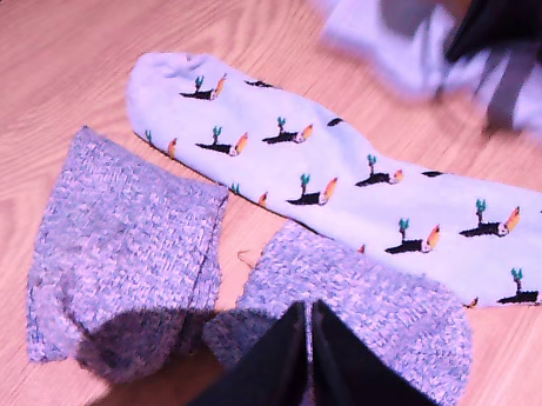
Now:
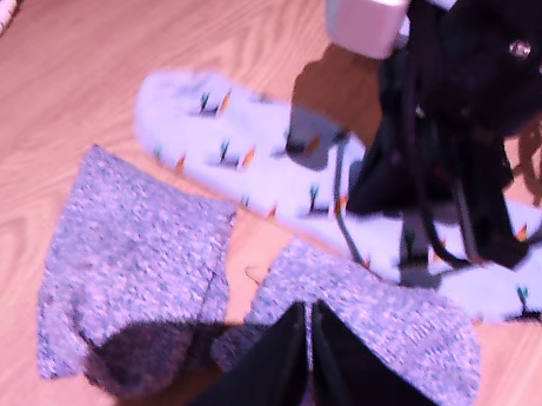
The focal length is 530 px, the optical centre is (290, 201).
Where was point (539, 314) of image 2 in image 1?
[533, 294]
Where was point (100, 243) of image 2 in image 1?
[90, 225]
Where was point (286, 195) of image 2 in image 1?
[278, 182]
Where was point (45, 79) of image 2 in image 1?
[34, 59]
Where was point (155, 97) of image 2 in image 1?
[147, 78]
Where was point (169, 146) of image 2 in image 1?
[162, 128]
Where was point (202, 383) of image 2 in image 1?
[194, 366]
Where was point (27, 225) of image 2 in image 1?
[16, 207]
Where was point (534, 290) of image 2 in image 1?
[527, 270]
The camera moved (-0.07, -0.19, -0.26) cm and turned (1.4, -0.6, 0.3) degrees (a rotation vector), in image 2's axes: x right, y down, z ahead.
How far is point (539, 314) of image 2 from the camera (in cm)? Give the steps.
Match in image 1: (533, 294)
Lens distortion: small
Without the rotation = (533, 294) rotated by (-1.4, 0.6, -0.3) degrees = (541, 307)
Shift in y = 307 − 314 = -7 px, too small to triangulate
Depth by eye ≈ 27.6 cm
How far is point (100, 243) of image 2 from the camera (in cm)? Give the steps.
Match in image 1: (90, 225)
Lens distortion: small
Without the rotation = (90, 225) rotated by (-1.4, 0.6, -0.3) degrees = (96, 239)
Shift in x = 96 − 100 = -4 px, too small to triangulate
Depth by eye ≈ 26.0 cm
